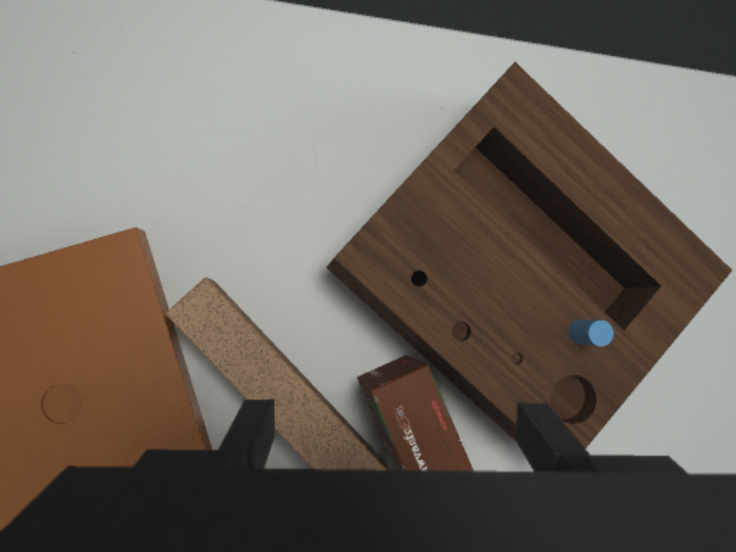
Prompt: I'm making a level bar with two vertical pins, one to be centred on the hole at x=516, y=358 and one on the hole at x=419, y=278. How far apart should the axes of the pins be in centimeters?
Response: 6.8

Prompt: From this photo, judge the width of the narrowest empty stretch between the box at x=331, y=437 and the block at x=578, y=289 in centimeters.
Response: 5.7

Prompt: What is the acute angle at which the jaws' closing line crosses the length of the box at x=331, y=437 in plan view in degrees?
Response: 46

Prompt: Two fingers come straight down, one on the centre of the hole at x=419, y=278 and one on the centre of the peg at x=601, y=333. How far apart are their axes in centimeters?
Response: 9.4

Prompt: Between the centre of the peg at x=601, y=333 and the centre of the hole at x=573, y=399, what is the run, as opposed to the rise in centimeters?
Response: 3.7

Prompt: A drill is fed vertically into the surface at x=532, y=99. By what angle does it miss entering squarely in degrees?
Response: 0

